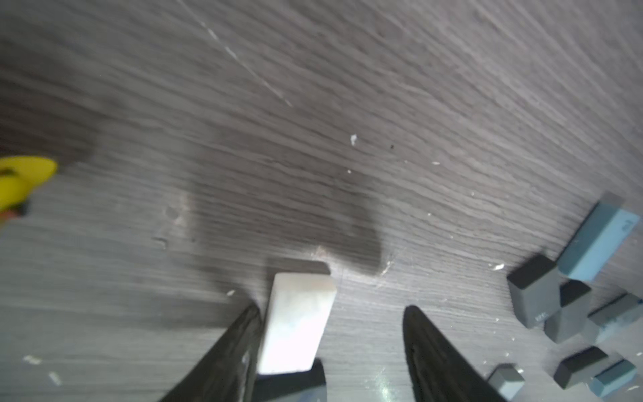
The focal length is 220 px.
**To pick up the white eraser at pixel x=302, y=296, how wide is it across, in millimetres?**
About 25 mm.

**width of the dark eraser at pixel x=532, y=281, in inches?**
About 1.1 in.

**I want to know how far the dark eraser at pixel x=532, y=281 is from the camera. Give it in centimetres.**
About 12.2 cm.

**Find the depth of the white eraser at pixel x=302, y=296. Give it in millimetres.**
About 87 mm.

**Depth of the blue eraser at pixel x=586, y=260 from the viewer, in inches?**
About 5.0 in.

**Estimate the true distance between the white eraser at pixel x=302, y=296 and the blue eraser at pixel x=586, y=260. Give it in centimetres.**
About 16.1 cm.

